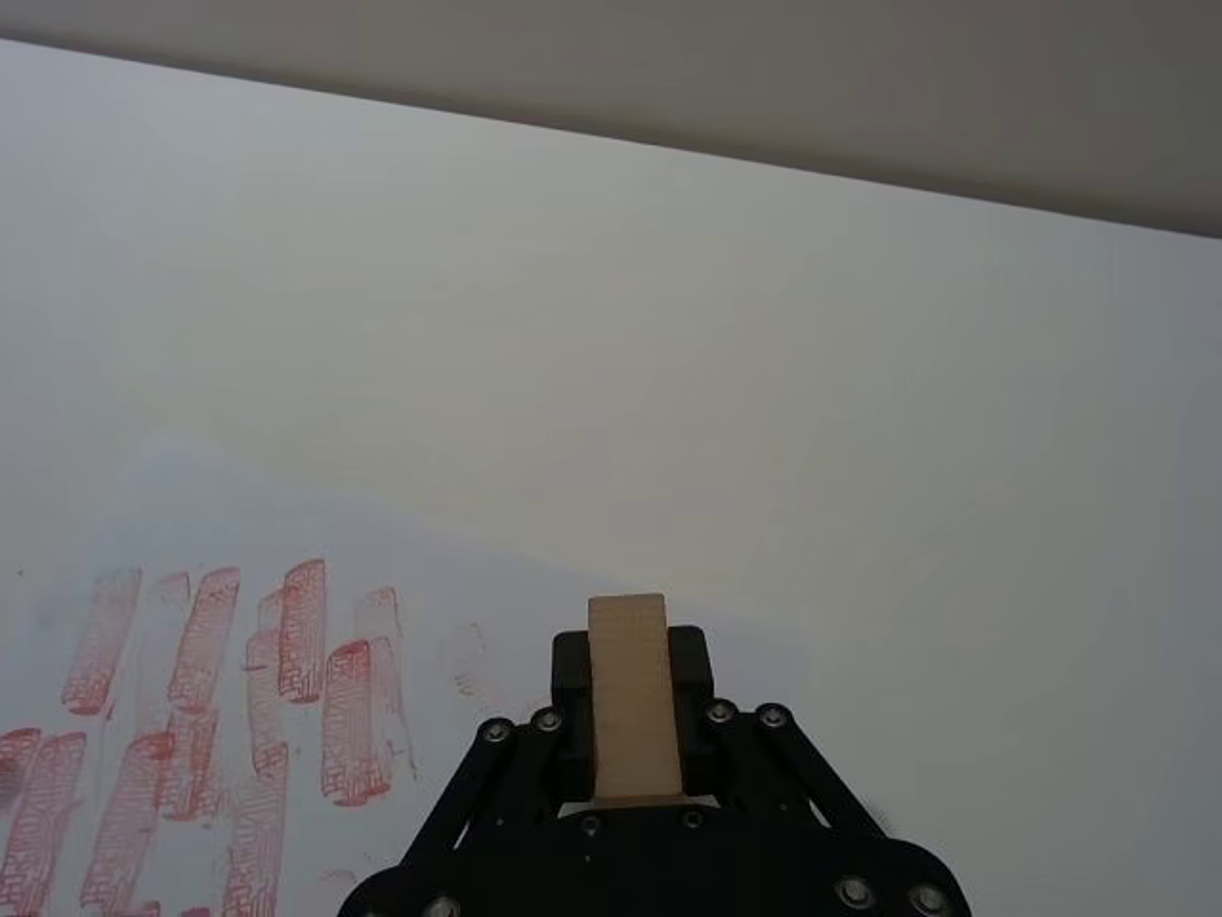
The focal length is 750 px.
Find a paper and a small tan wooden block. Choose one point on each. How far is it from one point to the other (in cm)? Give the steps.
Paper: at (256, 673), depth ≈ 20.1 cm
Small tan wooden block: at (631, 650), depth ≈ 16.3 cm
Gap in the image plane ≈ 10.1 cm
Depth gap = 20.1 - 16.3 = 3.8 cm
Straight-line distance = √(gap in the image plane² + depth gap²) = √(10.1² + 3.8²) = 10.8 cm
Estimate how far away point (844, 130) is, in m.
0.288
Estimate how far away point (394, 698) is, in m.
0.196
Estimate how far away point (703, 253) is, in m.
0.275
